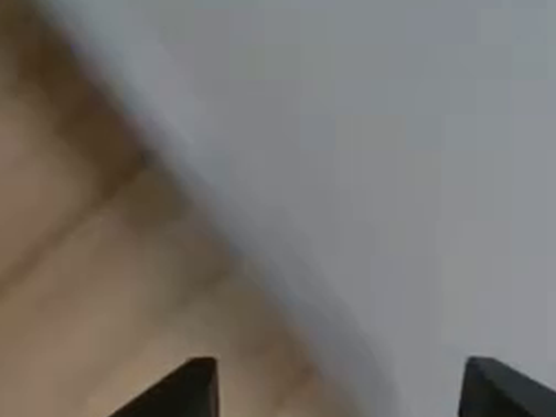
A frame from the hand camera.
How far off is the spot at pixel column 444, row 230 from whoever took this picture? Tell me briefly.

Its depth is about 15.3 cm.

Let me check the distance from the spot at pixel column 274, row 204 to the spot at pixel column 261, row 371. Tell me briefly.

Approximately 3.0 cm.

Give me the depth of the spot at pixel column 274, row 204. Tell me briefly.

Approximately 12.6 cm.

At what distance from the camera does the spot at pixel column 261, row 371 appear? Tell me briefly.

The depth is 12.6 cm.

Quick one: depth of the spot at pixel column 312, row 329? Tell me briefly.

Somewhere near 13.3 cm.

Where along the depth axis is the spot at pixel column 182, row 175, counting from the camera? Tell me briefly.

Roughly 11.4 cm from the viewpoint.

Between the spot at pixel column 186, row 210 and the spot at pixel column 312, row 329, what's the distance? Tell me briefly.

Just about 3.5 cm.

